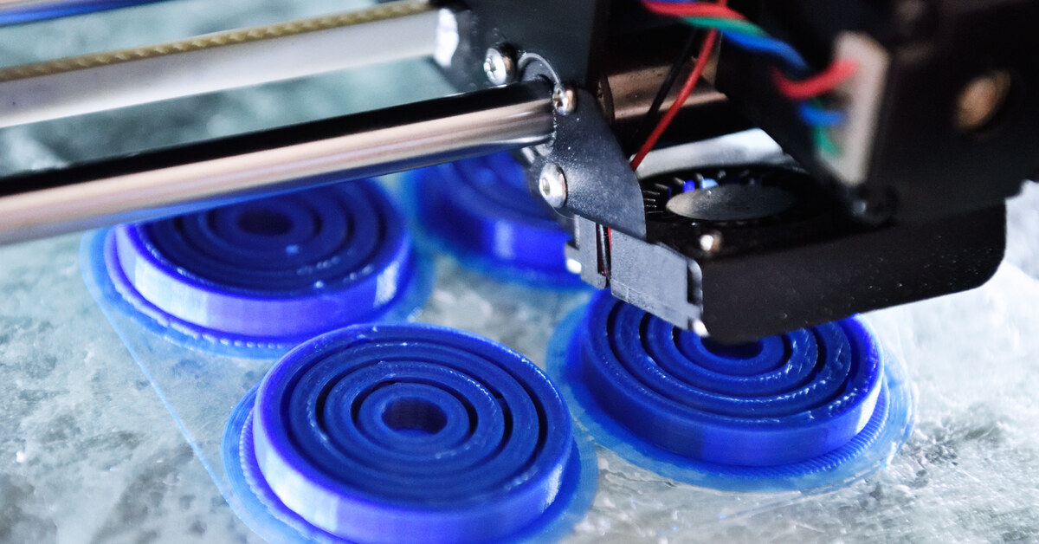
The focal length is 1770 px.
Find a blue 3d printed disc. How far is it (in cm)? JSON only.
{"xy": [733, 398], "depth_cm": 22.7}
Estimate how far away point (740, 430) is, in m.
0.221
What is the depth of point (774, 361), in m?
0.235
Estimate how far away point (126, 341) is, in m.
0.236
